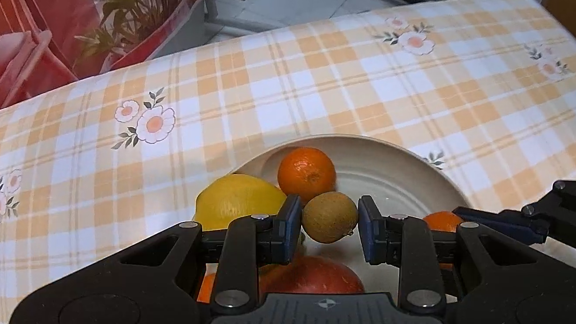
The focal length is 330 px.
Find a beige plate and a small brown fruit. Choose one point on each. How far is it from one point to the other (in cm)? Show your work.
Beige plate: at (401, 183), depth ≈ 22.7 cm
Small brown fruit: at (328, 218), depth ≈ 14.8 cm
Gap across the image ≈ 5.2 cm
Depth gap = 22.7 - 14.8 = 7.9 cm
Straight-line distance = sqrt(gap across the image^2 + depth gap^2) = sqrt(5.2^2 + 7.9^2) = 9.5 cm
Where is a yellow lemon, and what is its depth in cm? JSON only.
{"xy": [231, 196], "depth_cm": 16.8}
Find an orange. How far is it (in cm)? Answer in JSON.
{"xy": [307, 171], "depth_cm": 20.2}
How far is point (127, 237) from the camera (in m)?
0.201
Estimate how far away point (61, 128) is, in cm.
24.9
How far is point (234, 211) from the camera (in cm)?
16.4
